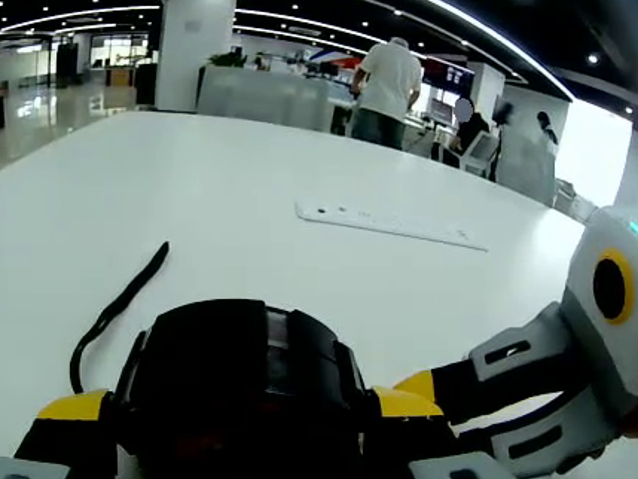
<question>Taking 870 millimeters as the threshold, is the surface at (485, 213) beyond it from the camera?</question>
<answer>No</answer>
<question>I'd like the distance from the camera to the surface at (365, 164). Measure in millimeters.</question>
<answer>Roughly 663 millimeters</answer>
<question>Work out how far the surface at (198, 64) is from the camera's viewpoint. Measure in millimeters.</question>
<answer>Roughly 4369 millimeters</answer>
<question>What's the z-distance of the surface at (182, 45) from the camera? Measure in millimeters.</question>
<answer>Roughly 4112 millimeters</answer>
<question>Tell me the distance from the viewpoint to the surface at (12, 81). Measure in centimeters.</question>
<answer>Roughly 279.5 centimeters</answer>
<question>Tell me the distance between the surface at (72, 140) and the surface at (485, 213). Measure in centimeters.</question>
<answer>Roughly 83.6 centimeters</answer>
